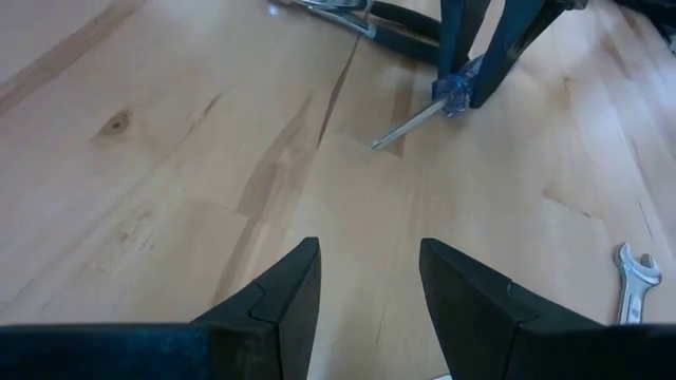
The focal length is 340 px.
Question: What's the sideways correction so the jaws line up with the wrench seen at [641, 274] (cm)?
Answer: Right by 15.0 cm

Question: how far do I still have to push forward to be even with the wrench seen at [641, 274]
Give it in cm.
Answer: Approximately 5.9 cm

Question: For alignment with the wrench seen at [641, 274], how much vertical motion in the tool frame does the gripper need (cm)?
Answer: Down by 4.7 cm

